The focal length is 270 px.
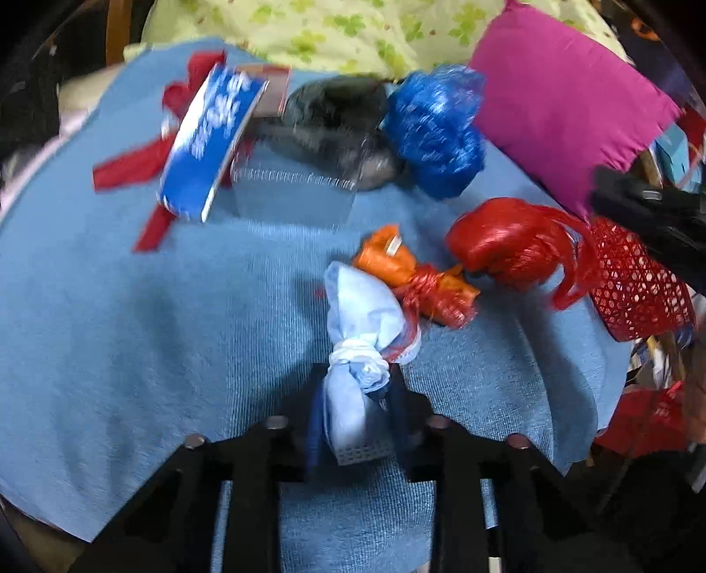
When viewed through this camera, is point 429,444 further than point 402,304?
No

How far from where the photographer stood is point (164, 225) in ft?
0.437

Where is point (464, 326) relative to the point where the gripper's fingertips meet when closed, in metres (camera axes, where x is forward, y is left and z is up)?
(0.009, -0.062, 0.022)

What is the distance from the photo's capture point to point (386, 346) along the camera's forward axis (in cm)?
10.9

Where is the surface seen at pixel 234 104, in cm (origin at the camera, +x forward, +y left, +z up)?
(10.8, 6.4, 10.8)

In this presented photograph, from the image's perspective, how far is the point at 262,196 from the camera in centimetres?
13.4

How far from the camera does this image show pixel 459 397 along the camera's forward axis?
117mm

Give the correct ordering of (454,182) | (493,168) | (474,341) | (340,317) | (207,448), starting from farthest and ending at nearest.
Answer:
(493,168), (454,182), (474,341), (340,317), (207,448)

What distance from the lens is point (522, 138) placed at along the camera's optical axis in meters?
0.318

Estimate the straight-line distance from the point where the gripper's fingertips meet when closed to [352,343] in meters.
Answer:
0.033

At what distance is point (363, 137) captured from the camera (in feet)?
0.495

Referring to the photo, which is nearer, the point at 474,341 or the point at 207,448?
the point at 207,448

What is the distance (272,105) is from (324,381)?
7.65 inches

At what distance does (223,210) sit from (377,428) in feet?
0.484

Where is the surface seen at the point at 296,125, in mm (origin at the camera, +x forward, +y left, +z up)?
(161, 40, 127)

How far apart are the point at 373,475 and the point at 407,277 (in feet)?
0.297

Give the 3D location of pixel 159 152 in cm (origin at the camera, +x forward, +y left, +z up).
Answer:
(15.3, 15.8, 12.3)

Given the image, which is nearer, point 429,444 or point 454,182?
point 429,444

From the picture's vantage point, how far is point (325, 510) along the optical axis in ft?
0.267

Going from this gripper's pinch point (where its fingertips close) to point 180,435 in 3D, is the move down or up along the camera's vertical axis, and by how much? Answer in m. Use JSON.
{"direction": "down", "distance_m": 0.018}

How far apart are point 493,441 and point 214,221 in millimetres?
173

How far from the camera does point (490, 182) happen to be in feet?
0.860

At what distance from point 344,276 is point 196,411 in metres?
0.084

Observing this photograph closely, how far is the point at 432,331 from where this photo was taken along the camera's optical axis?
0.440 ft

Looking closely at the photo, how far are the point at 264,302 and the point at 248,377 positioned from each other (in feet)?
0.120

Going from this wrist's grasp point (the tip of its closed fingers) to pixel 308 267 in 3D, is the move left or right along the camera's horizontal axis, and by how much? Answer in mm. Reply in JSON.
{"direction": "left", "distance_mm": 23}

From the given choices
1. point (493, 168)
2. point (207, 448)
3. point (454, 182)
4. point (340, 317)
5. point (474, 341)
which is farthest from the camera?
point (493, 168)
